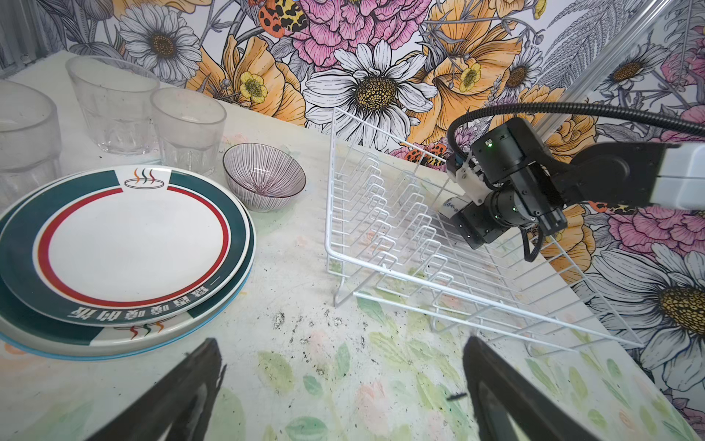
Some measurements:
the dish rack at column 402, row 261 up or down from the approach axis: Down
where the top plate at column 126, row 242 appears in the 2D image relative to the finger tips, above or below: Above
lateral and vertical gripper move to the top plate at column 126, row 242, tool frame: Left by 0.204 m; down by 0.042 m
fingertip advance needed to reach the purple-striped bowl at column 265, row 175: 0.316 m
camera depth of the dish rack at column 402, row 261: 0.421 m
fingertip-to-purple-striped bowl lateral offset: Left by 0.119 m
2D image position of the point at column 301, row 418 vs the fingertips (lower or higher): Lower
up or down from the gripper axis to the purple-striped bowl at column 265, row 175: Down
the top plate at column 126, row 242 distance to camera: 0.235 m
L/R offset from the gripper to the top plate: Left by 0.204 m
